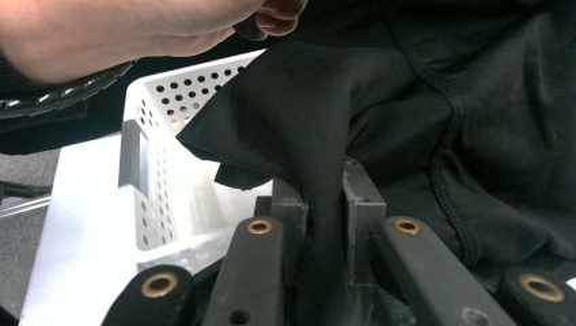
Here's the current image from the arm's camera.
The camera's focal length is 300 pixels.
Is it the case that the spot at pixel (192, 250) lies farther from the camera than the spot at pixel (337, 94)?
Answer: yes
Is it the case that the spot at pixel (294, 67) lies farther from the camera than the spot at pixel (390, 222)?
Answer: yes
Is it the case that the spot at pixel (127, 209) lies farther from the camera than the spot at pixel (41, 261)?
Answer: no
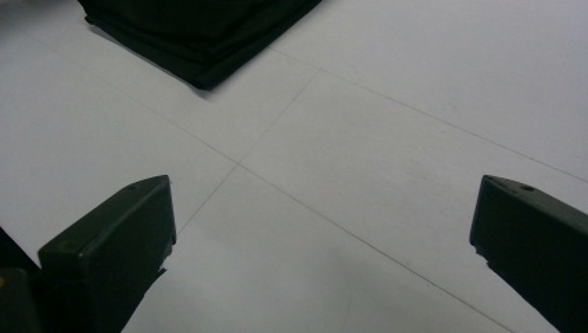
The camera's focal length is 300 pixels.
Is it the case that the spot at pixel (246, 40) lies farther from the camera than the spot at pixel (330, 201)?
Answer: yes
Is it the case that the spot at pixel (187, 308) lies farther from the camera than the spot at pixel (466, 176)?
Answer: no
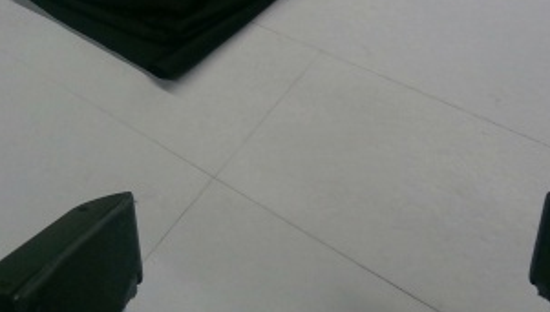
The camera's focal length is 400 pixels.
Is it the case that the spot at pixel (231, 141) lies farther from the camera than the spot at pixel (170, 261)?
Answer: yes
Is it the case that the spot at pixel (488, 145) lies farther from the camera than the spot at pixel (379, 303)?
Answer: yes
